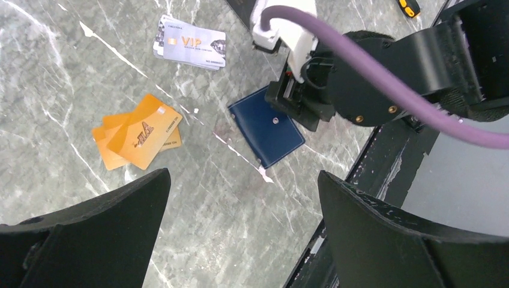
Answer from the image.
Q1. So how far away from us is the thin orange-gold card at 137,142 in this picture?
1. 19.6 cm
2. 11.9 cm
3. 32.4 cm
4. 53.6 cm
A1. 3

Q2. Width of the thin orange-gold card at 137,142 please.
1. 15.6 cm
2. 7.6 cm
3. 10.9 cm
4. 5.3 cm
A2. 4

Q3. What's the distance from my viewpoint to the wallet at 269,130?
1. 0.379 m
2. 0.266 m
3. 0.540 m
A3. 1

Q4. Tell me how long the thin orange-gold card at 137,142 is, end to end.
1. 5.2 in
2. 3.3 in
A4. 2

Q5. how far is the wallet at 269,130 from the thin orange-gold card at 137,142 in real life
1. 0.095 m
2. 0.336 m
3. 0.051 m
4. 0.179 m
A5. 4

